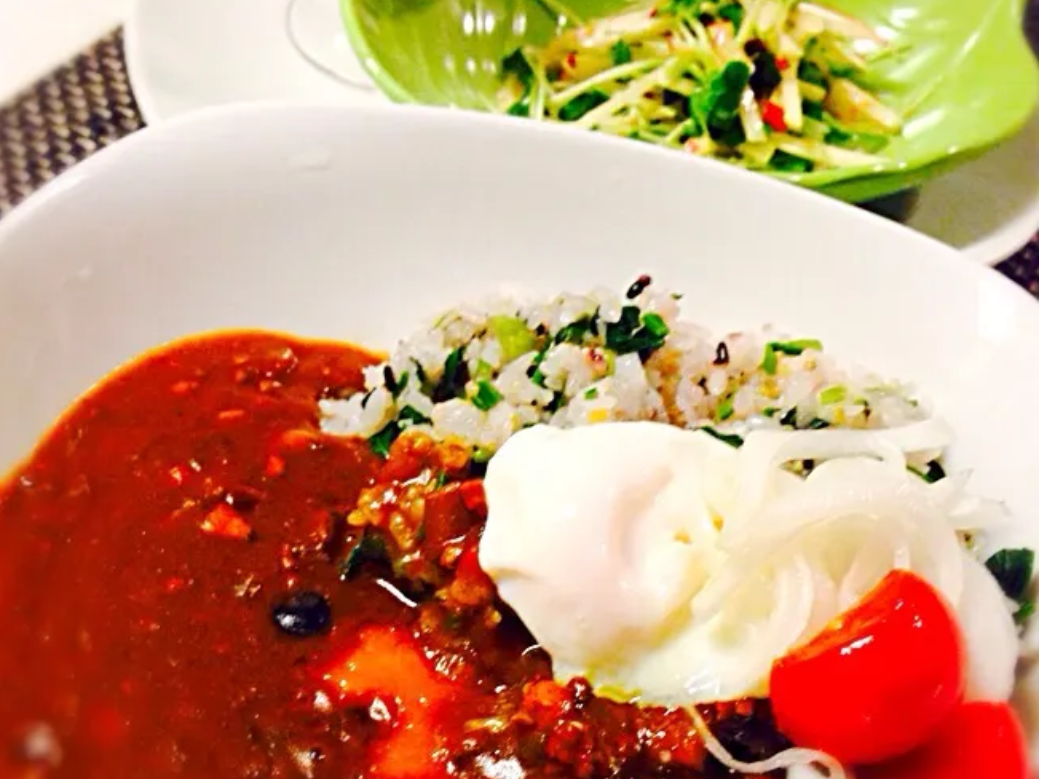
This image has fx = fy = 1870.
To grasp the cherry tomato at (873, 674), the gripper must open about 3 cm.
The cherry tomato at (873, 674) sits 24 cm from the camera.
